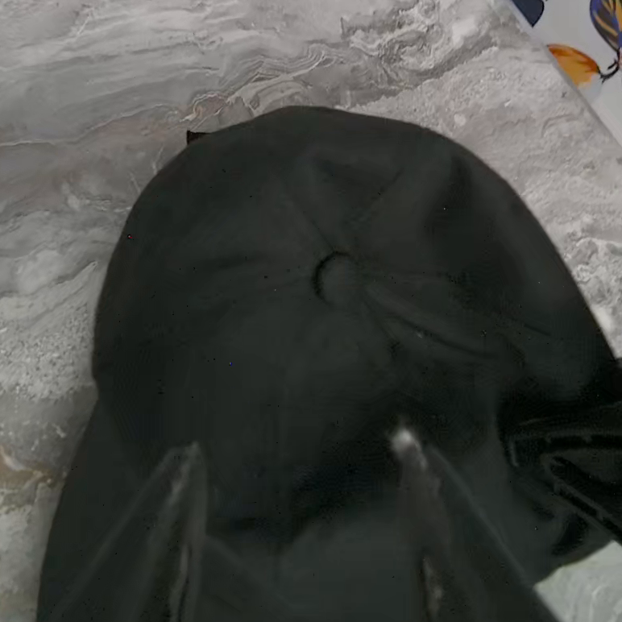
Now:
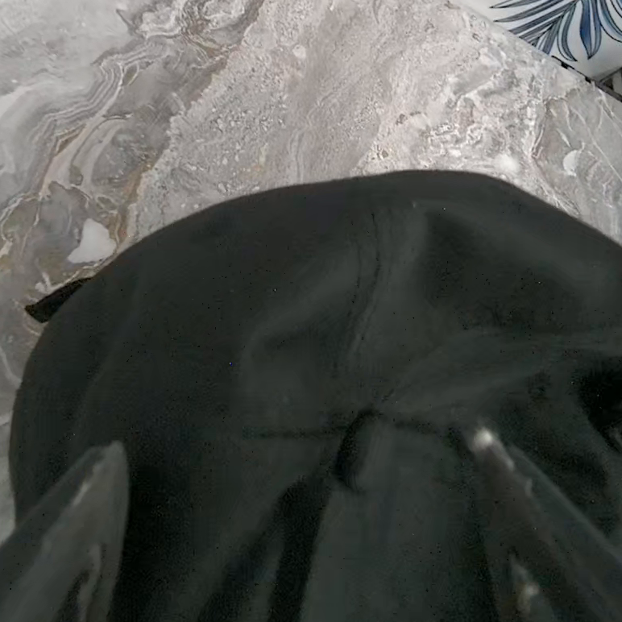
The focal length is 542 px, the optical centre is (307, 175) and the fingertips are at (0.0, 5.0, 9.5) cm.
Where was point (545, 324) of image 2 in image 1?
[495, 302]
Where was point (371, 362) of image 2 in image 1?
[367, 240]
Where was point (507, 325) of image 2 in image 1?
[467, 288]
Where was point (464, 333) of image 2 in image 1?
[436, 279]
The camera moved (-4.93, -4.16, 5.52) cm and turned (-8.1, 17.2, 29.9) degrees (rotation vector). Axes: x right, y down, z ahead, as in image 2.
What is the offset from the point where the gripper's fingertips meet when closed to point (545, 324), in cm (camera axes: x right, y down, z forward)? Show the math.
Same point in image 1: (495, 302)
Lens distortion: small
Corrected for the turn = (495, 302) rotated by (8.1, -17.2, -29.9) degrees = (346, 159)
Disparity in x = 346 - 545 = -199 px
Pixels from centre = 346 - 307 = 39 px
Depth = (focal length × move right - pixels from centre × move ahead) / disparity = (542 × (-4.93) - 39 × 5.52) / (-199) = (-2672.06 - 215.28) / (-199) = -2887.34 / (-199) = 14.5 cm
Right of the camera ≈ 6.4 cm
Down from the camera ≈ 3.7 cm
From the fingertips = (right, down, depth) - fingertips = (6.4, 3.7, 14.5) - (0.0, 5.0, 9.5) = (6.4, -1.3, 5.0) cm
Between the fingers? no
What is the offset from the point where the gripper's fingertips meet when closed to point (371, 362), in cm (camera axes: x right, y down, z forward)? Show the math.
Same point in image 1: (367, 240)
Lens distortion: small
Corrected for the turn = (367, 240) rotated by (8.1, -17.2, -29.9) degrees = (215, 169)
Disparity in y = 169 - 362 = -193 px
Pixels from centre = 169 - 175 = -6 px
Depth = (focal length × move down - pixels from centre × move ahead) / disparity = (542 × (-4.16) - (-6) × 5.52) / (-193) = (-2254.72 - (-33.12)) / (-193) = -2221.6 / (-193) = 11.5 cm
Right of the camera ≈ 1.3 cm
Down from the camera ≈ 3.7 cm
From the fingertips = (right, down, depth) - fingertips = (1.3, 3.7, 11.5) - (0.0, 5.0, 9.5) = (1.3, -1.3, 2.0) cm
Between the fingers? no
